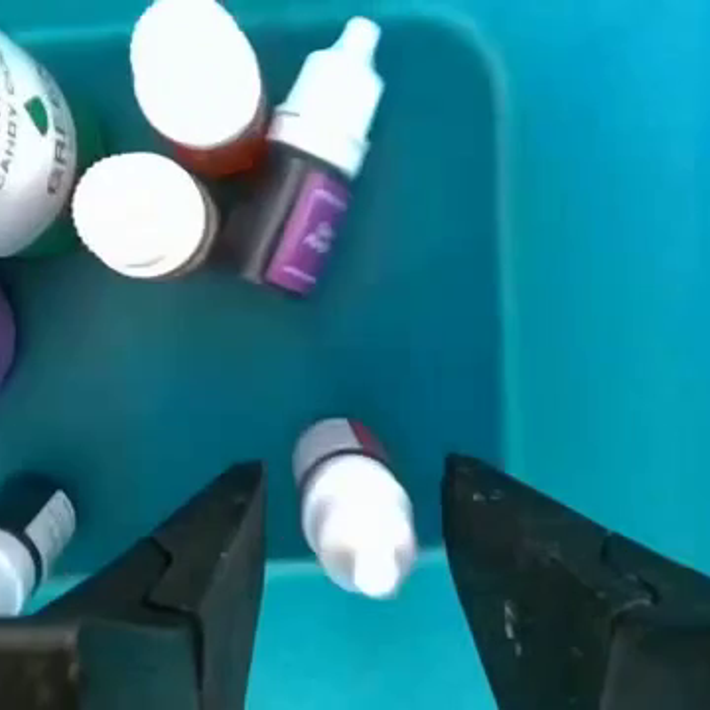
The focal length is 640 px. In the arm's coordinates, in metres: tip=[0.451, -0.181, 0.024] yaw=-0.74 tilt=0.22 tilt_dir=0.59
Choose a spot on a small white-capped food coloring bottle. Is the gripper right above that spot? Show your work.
Small white-capped food coloring bottle: pixel (352, 515)
Spot straight below the gripper: (348, 473)
Offset right in the image: about -0.003 m
Offset up in the image: about 0.002 m
Image right, in the arm's axes = (cos(yaw), sin(yaw)) = (cos(-0.74), sin(-0.74)) = (0.738, -0.674)
Image up, in the arm's axes = (-sin(yaw), cos(yaw)) = (0.674, 0.738)
Move = offset right * image right + offset up * image up = -0.003 * (0.738, -0.674) + 0.002 * (0.674, 0.738) = (-0.001, 0.003) m
New position = tip + move = (0.451, -0.181) + (-0.001, 0.003) = (0.450, -0.178) m
Distance to move = sqrt((-0.001)^2 + 0.003^2) = 0.003 m
Lined up (within 0.02 m)? 0.003 < 0.02, so yes
